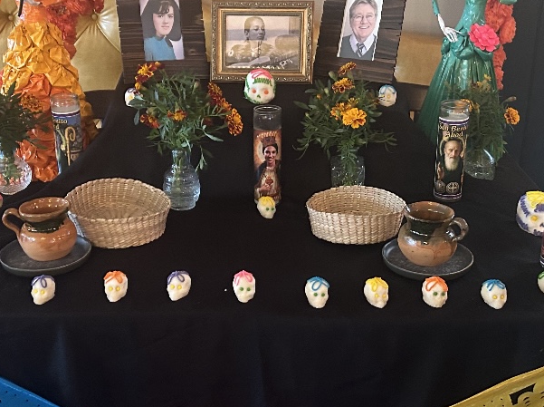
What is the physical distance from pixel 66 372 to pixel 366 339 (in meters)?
0.48

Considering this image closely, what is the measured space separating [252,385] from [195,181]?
0.46m

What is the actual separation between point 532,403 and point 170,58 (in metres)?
1.15

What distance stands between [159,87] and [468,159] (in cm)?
69

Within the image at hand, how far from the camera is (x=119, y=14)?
185 centimetres

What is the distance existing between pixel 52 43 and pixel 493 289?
113 centimetres

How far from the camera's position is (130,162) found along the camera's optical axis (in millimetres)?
1658

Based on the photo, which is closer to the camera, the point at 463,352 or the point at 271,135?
the point at 463,352

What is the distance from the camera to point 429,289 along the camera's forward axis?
1.24m

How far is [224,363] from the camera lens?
1.26m

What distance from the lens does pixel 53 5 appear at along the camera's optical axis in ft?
6.13

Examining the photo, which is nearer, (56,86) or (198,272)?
(198,272)

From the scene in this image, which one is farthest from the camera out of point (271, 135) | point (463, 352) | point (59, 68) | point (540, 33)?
point (540, 33)

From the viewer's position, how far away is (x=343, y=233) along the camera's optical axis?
140 cm

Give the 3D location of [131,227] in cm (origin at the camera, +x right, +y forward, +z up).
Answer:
(-25, 139, -4)

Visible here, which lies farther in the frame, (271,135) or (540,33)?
(540,33)

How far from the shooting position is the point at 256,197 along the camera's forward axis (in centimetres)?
157

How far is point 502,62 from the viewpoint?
6.38 ft

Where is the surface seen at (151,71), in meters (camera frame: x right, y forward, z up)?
(-0.26, 1.66, 0.28)

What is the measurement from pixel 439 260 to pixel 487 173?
465 millimetres

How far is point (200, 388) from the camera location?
127 cm

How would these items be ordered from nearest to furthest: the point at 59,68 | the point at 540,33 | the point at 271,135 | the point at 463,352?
the point at 463,352
the point at 271,135
the point at 59,68
the point at 540,33

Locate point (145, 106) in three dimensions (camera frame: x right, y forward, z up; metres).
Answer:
(-0.25, 1.52, 0.19)
